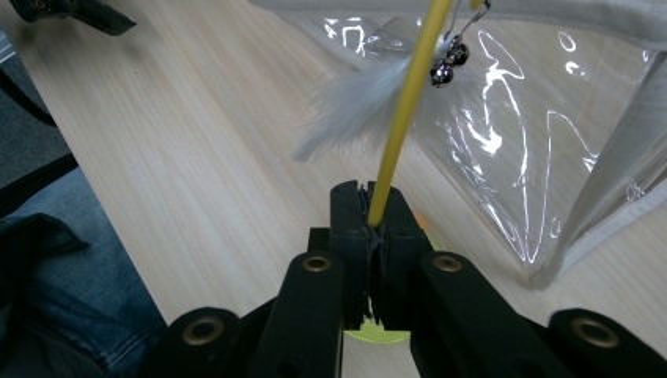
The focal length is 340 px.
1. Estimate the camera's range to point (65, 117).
305 mm
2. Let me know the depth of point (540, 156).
263 mm
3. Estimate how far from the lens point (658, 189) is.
243 mm
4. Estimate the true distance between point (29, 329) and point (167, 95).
217 mm
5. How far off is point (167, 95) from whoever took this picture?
301 mm
